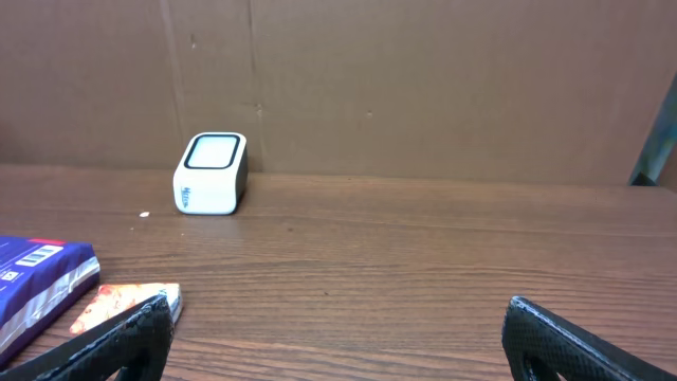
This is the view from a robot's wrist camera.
- How far away from the viewer does the surface at x=107, y=212 sit?
- 50.8cm or so.
- How far away from the viewer does the scanner at x=209, y=173 sit?
- 48.8cm or so.
- How far away from the viewer does the surface at x=325, y=262 sit?
- 40.5cm or so.
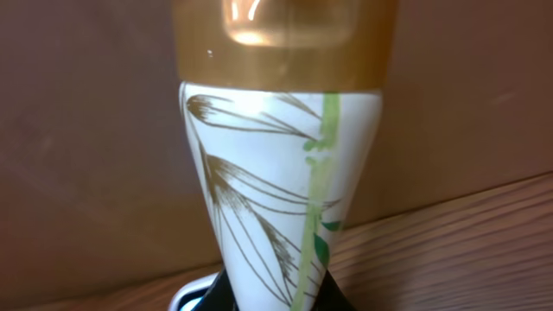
- How far away from the viewer does the surface at x=232, y=269 sit?
- 6.8cm or so.
- How far away from the viewer does the surface at x=93, y=105 sit?
- 17.4cm or so.
- How far away from the viewer does the surface at x=53, y=120 sit?
- 17.9cm or so.
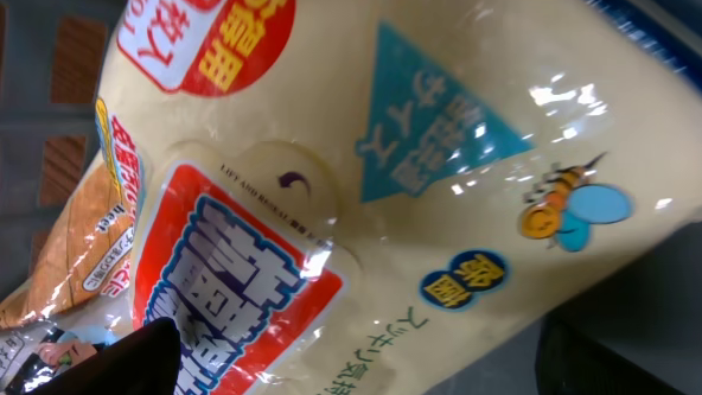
- How far away from the viewer does the teal triangle at x=433, y=120 sit?
- 6.8cm or so.
- How far away from the viewer does the drawn bee at x=570, y=209 sit?
- 7.0cm or so.
- How far away from the viewer does the cream packet at x=447, y=203 sit?
- 7.2cm or so.
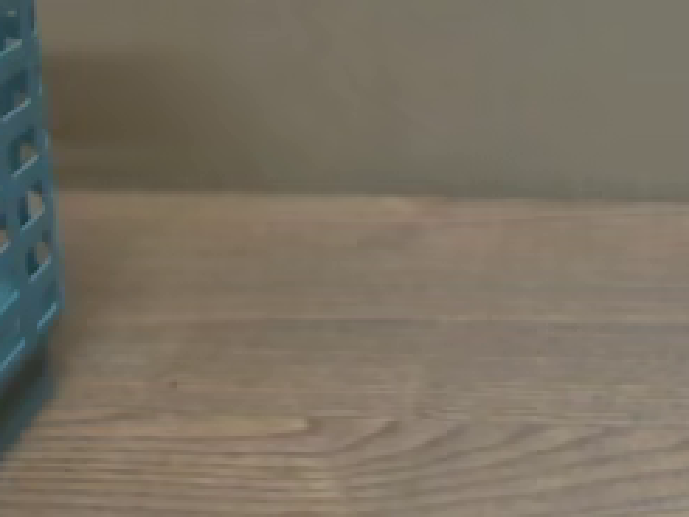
- How far away from the viewer does the brown wood-grain counter at x=476, y=462 sit?
- 37.3cm or so.
- How far away from the viewer does the surface at x=170, y=422 sit?
- 41.2cm or so.
- How far away from the viewer does the surface at x=99, y=43 sit?
- 63.0cm or so.
